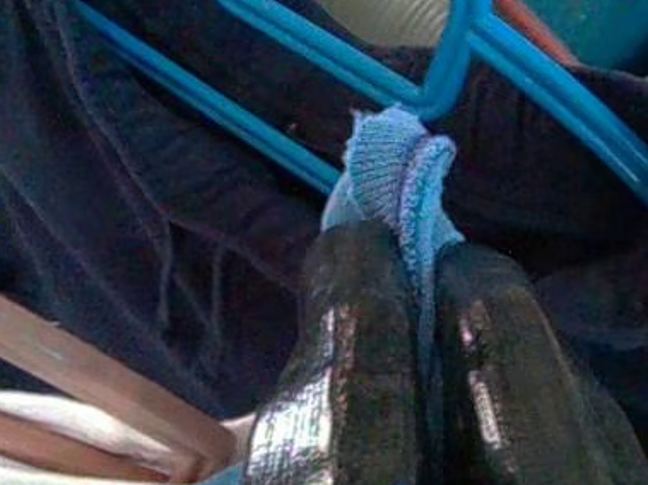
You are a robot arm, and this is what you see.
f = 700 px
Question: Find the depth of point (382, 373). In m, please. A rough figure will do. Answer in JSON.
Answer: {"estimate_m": 0.06}

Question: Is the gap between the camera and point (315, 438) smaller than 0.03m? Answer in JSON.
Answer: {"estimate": false}

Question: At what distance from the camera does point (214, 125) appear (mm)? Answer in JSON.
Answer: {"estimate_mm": 219}

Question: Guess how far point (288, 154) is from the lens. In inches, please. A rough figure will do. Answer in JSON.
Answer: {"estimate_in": 8}

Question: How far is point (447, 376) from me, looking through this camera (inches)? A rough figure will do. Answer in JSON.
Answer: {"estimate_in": 3}

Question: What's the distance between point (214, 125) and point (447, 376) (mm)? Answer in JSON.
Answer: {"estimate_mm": 164}

